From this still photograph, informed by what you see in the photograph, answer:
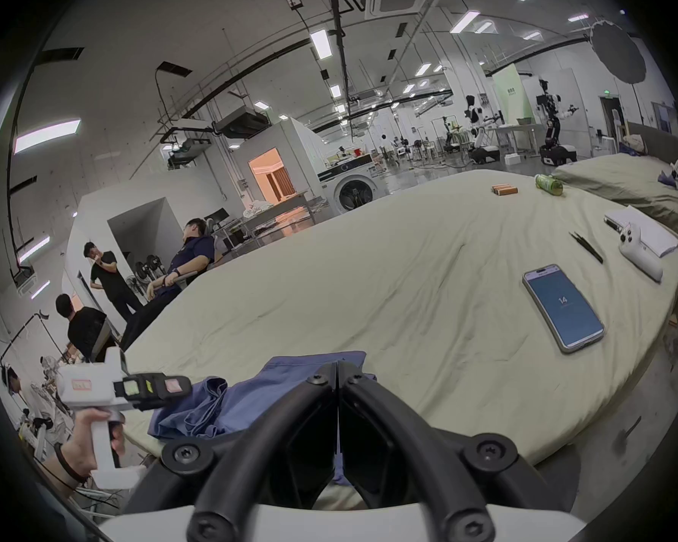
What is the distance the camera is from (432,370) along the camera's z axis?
0.734ft

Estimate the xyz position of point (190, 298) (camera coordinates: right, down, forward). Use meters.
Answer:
(-0.768, 0.145, 0.947)

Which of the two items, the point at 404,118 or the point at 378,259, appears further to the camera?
the point at 404,118

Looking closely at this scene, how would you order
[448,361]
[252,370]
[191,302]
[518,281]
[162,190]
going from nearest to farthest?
[448,361] < [518,281] < [252,370] < [191,302] < [162,190]

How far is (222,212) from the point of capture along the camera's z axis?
5.84 meters

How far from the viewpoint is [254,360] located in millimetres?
371

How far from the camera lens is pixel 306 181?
6694mm

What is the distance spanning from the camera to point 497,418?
0.14m

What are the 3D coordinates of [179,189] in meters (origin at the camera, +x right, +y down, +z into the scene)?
(-4.565, -2.328, 4.780)

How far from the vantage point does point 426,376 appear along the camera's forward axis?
22.1 cm

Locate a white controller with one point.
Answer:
(639, 254)

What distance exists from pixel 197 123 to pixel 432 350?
608.2cm

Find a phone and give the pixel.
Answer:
[561, 309]

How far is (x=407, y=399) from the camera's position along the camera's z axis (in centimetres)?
20.6

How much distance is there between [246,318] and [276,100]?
32.008 feet

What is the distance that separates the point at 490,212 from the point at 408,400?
53.9 centimetres

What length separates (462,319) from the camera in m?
0.27

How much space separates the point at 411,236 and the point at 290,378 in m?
0.45

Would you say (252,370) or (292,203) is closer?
(252,370)
